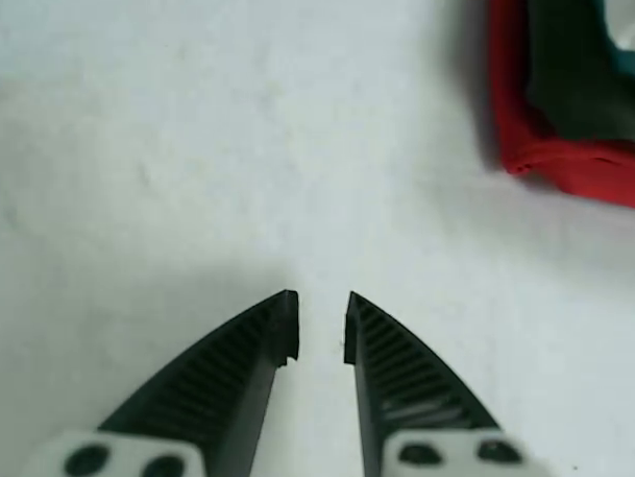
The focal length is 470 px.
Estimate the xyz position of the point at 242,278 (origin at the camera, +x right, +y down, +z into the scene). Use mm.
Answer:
(-25, 13, 155)

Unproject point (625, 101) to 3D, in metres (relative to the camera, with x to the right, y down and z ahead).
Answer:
(0.092, -0.041, 0.139)

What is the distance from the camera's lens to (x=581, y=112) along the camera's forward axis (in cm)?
14.3

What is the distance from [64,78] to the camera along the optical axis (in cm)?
16.6

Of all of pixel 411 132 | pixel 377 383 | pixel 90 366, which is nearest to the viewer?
pixel 377 383

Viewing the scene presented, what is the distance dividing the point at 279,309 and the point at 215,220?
0.05m

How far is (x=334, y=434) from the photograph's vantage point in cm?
14.6

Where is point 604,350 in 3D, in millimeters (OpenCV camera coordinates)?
(100, 39, 163)

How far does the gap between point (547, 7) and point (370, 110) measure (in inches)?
2.64

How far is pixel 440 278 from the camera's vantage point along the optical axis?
0.534 ft

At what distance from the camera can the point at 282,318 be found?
0.12 m

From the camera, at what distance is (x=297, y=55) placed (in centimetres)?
17.9

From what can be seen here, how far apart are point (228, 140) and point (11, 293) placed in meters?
0.08

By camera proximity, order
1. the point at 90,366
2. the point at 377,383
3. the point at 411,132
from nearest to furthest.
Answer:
the point at 377,383, the point at 90,366, the point at 411,132

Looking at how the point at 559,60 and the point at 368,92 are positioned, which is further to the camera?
the point at 368,92

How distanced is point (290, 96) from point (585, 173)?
10.6 centimetres

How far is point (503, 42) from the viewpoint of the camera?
0.17 m

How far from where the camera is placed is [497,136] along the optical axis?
17.9 cm

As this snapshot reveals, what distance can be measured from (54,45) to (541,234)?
18.8cm

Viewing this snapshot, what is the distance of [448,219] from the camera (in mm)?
169

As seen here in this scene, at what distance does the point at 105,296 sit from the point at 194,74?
84 mm

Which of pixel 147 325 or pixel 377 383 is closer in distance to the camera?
pixel 377 383

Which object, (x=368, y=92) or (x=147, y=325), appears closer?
(x=147, y=325)
